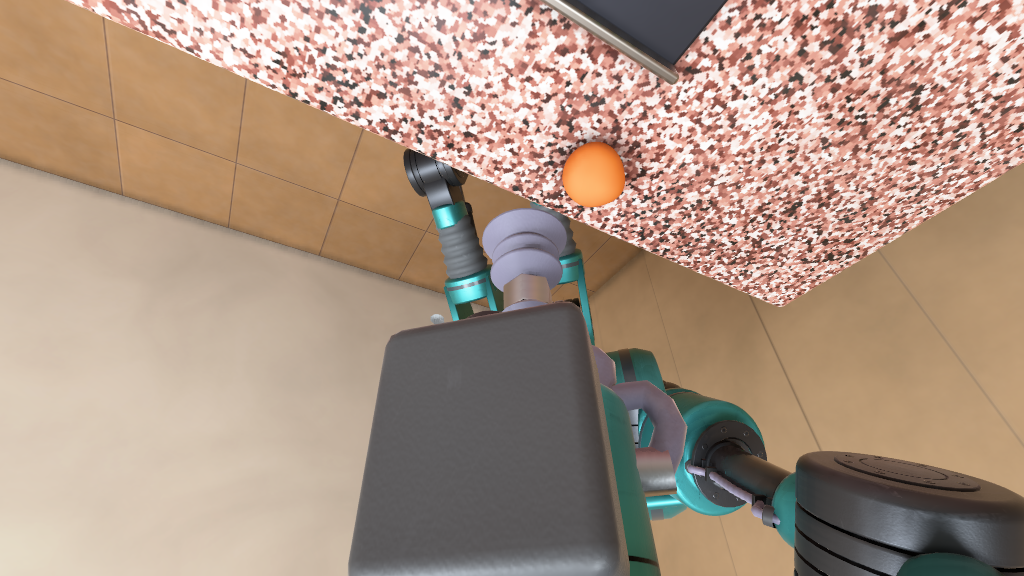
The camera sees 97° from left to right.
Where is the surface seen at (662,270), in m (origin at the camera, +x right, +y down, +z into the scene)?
(0.523, -0.061, 1.582)

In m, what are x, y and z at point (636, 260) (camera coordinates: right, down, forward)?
(0.472, -0.104, 1.725)

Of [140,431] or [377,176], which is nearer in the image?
[140,431]

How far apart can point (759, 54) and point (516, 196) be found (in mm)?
1197

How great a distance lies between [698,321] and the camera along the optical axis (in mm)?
1376

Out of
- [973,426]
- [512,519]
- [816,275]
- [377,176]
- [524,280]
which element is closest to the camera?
[512,519]

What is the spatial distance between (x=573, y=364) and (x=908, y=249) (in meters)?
1.206

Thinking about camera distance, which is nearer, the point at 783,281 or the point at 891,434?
the point at 783,281

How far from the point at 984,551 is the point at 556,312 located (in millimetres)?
245

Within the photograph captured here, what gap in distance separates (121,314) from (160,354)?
157mm

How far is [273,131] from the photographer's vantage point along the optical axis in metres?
1.288

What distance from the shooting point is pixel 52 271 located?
1.230 meters

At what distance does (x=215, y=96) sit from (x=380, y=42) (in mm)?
1189

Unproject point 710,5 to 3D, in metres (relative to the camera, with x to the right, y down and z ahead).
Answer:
(0.124, -0.177, 0.285)

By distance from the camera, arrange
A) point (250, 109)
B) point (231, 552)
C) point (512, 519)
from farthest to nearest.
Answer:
point (250, 109) > point (231, 552) > point (512, 519)

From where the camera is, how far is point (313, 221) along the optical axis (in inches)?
61.14

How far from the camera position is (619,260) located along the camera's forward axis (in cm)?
175.5

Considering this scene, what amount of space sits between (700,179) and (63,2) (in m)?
1.439

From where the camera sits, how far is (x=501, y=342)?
0.065m

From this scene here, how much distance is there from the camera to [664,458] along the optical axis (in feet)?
0.278

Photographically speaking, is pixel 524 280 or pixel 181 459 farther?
pixel 181 459

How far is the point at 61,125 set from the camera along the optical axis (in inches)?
49.37

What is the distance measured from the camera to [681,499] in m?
0.401
